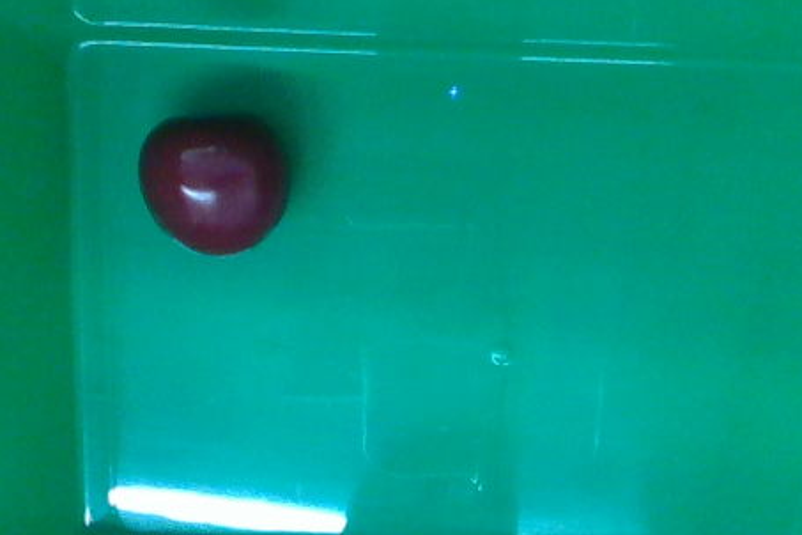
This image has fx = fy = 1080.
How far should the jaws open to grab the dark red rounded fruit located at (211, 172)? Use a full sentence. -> The physical width of the dark red rounded fruit located at (211, 172) comes out to 2.0 inches.
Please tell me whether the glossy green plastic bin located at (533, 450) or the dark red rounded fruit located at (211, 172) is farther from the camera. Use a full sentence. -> Seen from the camera, of the glossy green plastic bin located at (533, 450) and the dark red rounded fruit located at (211, 172) the further one is the glossy green plastic bin.
